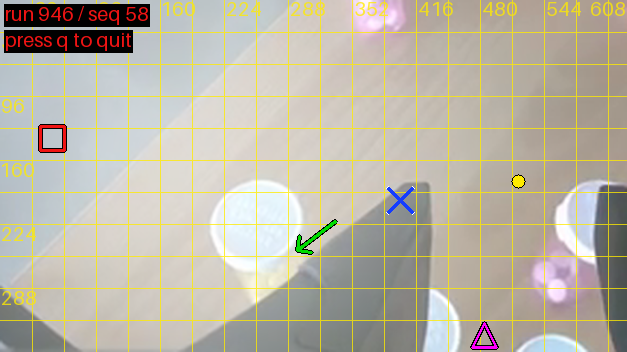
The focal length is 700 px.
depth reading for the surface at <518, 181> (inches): 10.9
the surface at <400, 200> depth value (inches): 3.8
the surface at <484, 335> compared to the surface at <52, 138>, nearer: surface at <484, 335>
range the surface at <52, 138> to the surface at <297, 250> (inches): 51.5
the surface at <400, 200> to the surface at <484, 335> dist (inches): 6.8
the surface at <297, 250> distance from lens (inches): 9.2
